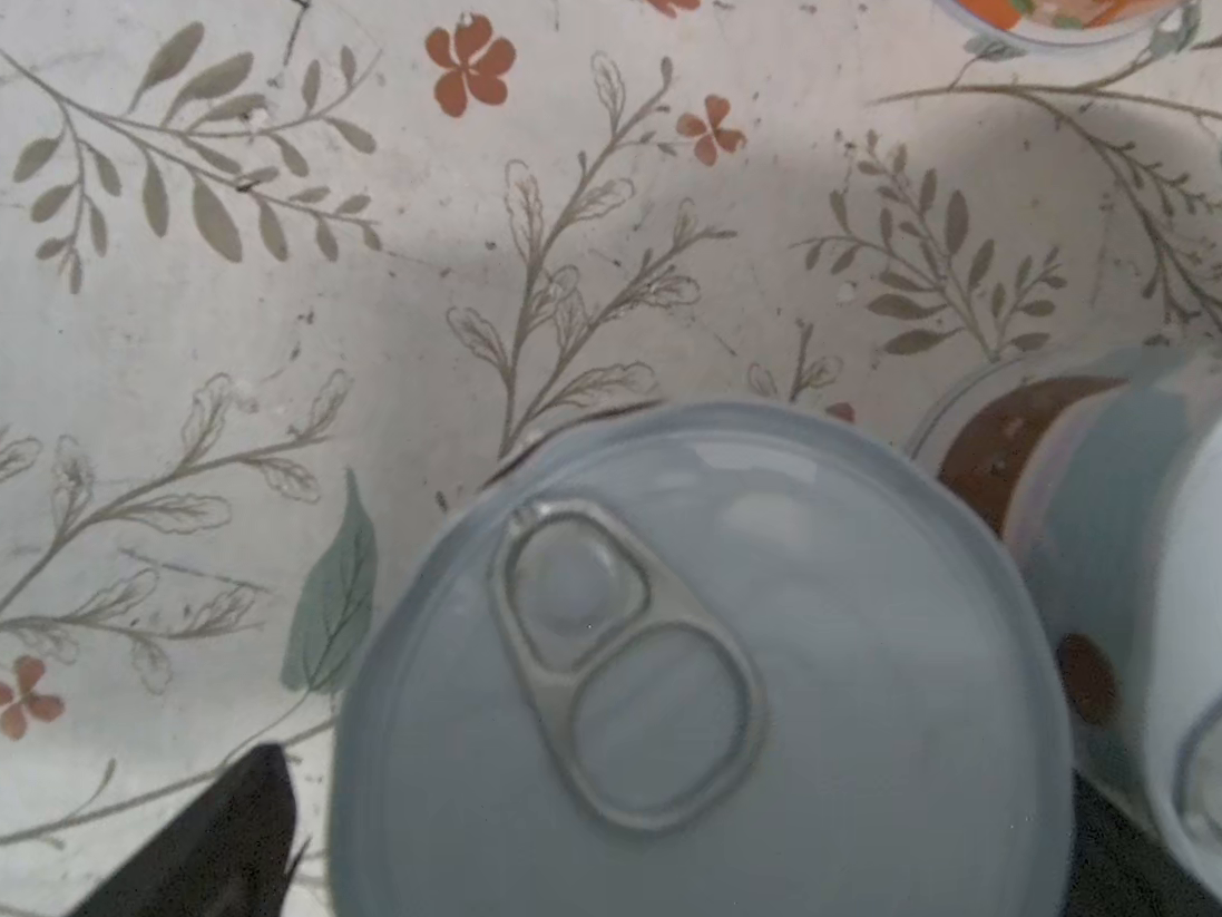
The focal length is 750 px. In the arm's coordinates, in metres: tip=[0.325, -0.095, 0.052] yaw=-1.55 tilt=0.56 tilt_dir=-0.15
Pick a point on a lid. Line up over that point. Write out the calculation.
Lid: pixel (697, 781)
Where the gripper would land: (638, 792)
Gap right in the picture ≈ 0.004 m
Gap up in the picture ≈ 0.009 m
Picture right, in the arm's axes = (cos(yaw), sin(yaw)) = (cos(-1.55), sin(-1.55)) = (0.021, -1.000)
Picture up, in the arm's axes = (-sin(yaw), cos(yaw)) = (1.000, 0.021)
Move = gap right × picture right + gap up × picture up = 0.004 × (0.021, -1.000) + 0.009 × (1.000, 0.021) = (0.009, -0.004) m
New position = tip + move = (0.325, -0.095) + (0.009, -0.004) = (0.334, -0.099) m
Distance to move = √(0.009² + (-0.004)²) = 0.010 m
Lined up before moving (within 0.02 m)? 0.010 < 0.02, so yes
